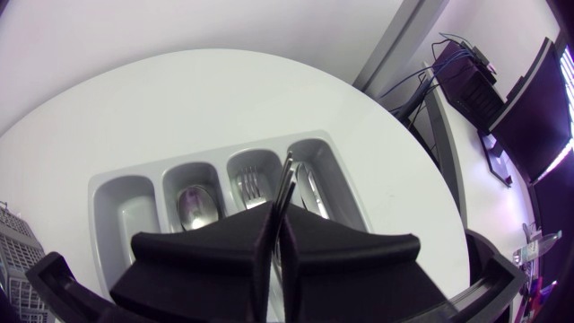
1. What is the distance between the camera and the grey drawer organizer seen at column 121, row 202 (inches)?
Roughly 7.2 inches.
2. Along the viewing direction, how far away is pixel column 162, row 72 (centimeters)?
About 31.4 centimeters from the camera.
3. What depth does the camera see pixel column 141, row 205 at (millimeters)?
That's 196 millimeters.
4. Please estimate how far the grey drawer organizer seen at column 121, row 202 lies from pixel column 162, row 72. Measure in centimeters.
I'd say 24.6 centimeters.
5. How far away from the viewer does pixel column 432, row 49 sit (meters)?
It's 0.641 meters away.
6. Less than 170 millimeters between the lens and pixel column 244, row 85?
Nope
